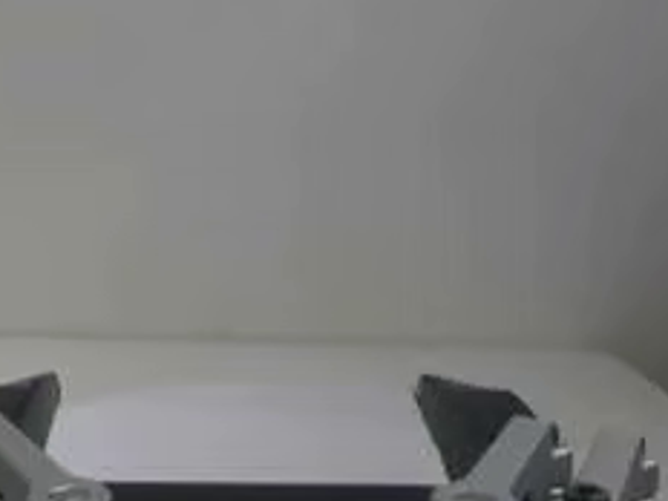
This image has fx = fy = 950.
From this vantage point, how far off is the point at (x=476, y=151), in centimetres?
66.1 cm.

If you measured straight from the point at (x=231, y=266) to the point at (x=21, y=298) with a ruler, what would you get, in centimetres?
14.7 cm.

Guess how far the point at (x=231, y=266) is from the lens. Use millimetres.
652 mm.

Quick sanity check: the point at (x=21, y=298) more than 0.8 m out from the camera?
No.

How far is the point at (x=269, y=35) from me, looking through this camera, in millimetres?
620 mm.

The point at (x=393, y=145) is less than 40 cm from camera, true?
No.

